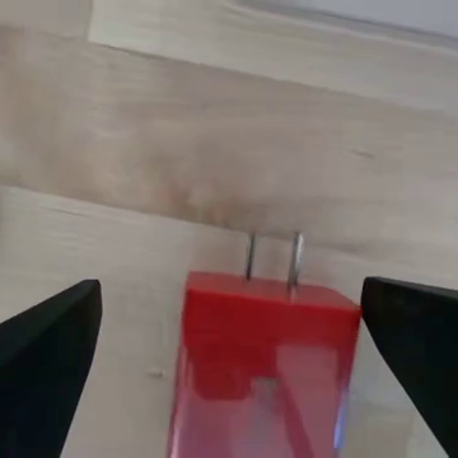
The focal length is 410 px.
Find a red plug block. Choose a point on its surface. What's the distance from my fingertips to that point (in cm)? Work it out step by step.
Where the fingertips would meet: at (238, 297), depth ≈ 10.9 cm
Red plug block: at (269, 337), depth ≈ 10.1 cm
Ahead = object depth - fingertip depth = 10.1 - 10.9 = -0.8 cm
Right of the fingertips ≈ 0.7 cm
Down from the fingertips ≈ 0.8 cm
Distance = √(ahead² + right² + down²) = √((-0.8)² + 0.7² + 0.8²) = 1.3 cm
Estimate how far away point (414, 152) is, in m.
0.126
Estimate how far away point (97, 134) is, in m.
0.125
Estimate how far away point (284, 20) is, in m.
0.123
